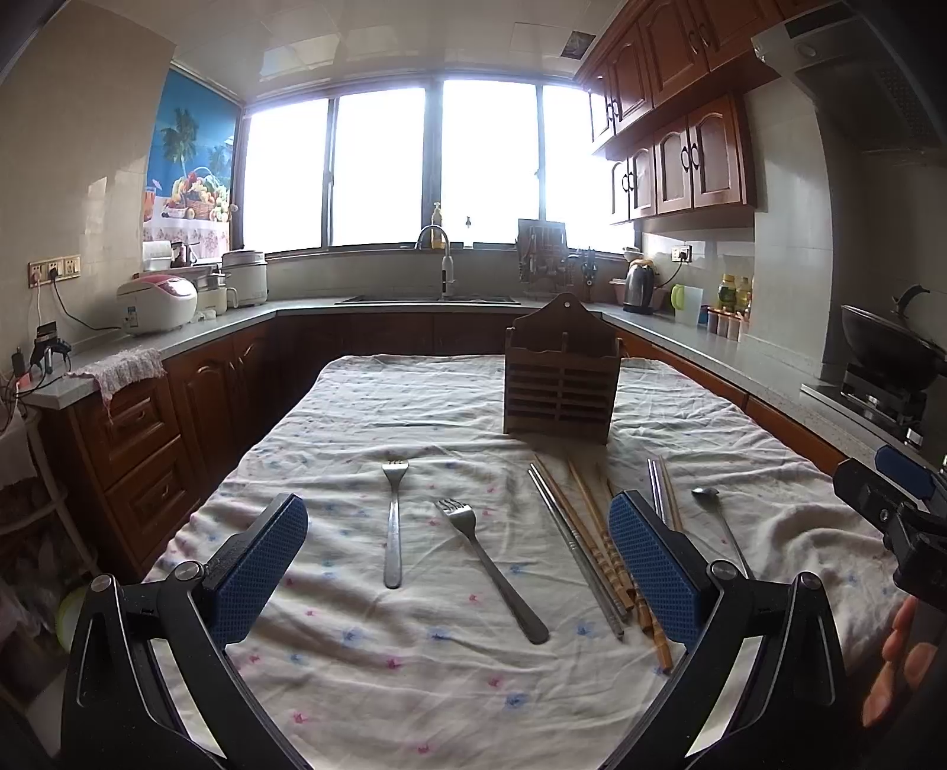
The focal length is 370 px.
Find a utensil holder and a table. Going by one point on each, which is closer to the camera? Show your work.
Utensil holder: pixel (563, 385), depth ≈ 44.6 cm
Table: pixel (367, 652), depth ≈ 17.8 cm
Depths: 17.8 < 44.6
Closer: table
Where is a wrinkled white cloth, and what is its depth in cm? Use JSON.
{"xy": [415, 670], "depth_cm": 16.8}
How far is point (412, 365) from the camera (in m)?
0.769
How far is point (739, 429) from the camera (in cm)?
46.5
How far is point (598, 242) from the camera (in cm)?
203.4
